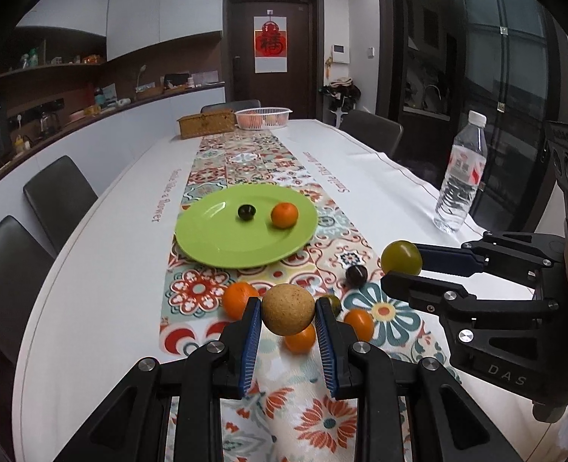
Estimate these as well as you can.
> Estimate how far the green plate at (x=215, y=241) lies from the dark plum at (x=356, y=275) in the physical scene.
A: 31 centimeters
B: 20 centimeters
B: 20 centimeters
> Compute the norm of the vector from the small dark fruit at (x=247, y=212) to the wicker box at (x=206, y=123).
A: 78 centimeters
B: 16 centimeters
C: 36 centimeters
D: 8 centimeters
A: 78 centimeters
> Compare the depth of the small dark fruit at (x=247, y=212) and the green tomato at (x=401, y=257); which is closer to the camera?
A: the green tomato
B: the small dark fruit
A: the green tomato
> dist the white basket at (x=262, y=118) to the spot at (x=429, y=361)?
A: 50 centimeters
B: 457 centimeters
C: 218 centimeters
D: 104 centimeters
D: 104 centimeters
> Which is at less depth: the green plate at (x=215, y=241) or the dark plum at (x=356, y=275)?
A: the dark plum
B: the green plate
A: the dark plum
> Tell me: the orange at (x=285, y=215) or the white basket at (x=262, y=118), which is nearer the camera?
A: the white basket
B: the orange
B: the orange
